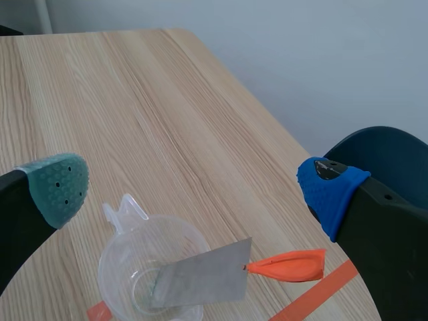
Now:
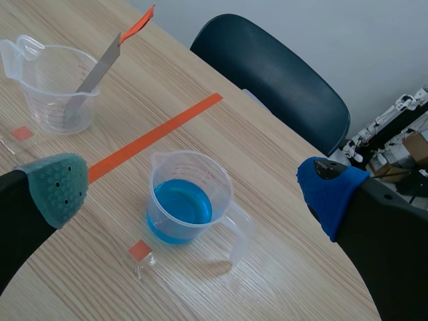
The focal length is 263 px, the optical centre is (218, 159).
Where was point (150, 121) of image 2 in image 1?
[263, 306]
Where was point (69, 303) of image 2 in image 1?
out of view
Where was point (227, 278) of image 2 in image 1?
out of view
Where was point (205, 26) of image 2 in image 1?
[349, 136]
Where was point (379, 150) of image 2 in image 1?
out of view
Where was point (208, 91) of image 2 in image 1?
hidden
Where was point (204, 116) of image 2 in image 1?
[341, 299]
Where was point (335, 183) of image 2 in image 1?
on the gripper
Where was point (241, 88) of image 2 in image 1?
hidden
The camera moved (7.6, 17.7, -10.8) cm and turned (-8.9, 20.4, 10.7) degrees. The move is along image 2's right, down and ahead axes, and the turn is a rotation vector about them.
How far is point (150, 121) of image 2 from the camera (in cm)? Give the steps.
Same point in image 1: (263, 306)
Lens distortion: small
With the camera's turn undone = (263, 306) rotated by (8.9, -20.4, -10.7) degrees = (190, 253)
Disparity in y = 253 - 121 = 132 px
Pixels from centre = 253 - 159 = 94 px
Depth = (focal length × move down - pixels from centre × move ahead) / disparity = (263 × 17.7 - 94 × (-10.8)) / 132 = (4655.1 - (-1015.2)) / 132 = 5670.3 / 132 = 43.0 cm
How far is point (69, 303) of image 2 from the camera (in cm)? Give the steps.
Same point in image 1: out of view, so can't triangulate
Depth ≈ 25.2 cm
